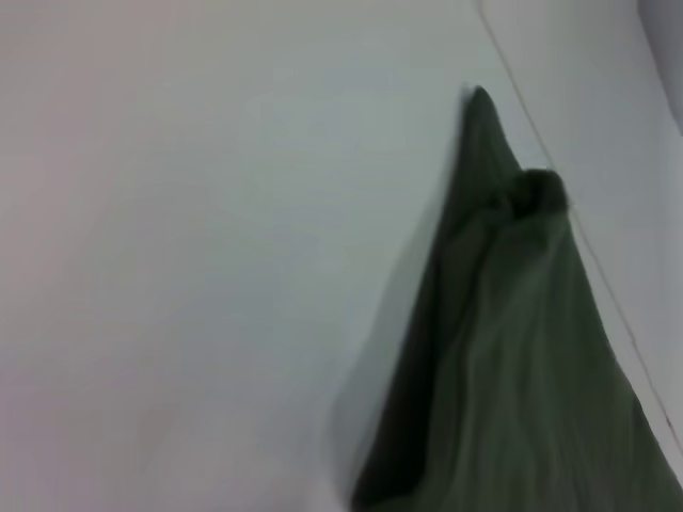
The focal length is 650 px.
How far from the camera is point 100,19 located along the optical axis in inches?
6.38

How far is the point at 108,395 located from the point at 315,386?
0.073 m

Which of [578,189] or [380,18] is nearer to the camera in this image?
[380,18]

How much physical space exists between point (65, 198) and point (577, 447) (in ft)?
1.025

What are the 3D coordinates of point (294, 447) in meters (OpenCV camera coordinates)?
(-0.012, 0.055, 0.189)

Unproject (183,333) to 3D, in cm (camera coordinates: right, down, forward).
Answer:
(-3.8, 1.8, 16.4)

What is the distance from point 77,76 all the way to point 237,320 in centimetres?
7.4

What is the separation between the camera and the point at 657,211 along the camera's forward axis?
73.3 centimetres

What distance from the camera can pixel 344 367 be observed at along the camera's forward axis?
21.6 centimetres

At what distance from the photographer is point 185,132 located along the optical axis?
0.178 meters

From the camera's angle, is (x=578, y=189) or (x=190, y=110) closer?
(x=190, y=110)

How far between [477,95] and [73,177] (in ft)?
0.819

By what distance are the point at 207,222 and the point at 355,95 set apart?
4.07 inches

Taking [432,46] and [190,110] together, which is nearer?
[190,110]

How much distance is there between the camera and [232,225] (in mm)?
186

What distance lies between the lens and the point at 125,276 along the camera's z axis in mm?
153

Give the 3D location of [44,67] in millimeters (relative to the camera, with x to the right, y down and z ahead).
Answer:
(-65, -43, 147)

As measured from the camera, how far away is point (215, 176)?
0.184 m

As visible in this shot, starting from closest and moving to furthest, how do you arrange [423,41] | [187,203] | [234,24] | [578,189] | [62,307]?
[62,307], [187,203], [234,24], [423,41], [578,189]

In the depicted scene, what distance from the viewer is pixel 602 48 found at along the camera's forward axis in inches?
25.59

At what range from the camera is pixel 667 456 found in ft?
1.884

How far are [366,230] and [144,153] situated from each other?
10.0cm

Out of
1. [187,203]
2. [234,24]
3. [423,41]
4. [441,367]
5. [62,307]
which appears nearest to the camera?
[62,307]
